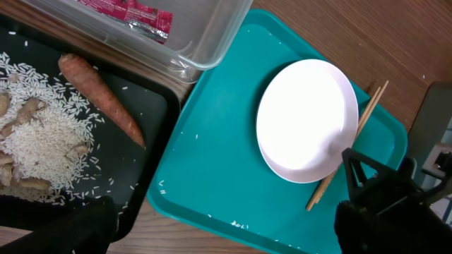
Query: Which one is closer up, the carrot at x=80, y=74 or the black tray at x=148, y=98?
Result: The carrot is in front.
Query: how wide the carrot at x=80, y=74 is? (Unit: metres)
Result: I'd say 0.022 metres.
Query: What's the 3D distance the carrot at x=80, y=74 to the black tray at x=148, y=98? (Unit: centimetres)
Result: They're about 7.4 centimetres apart.
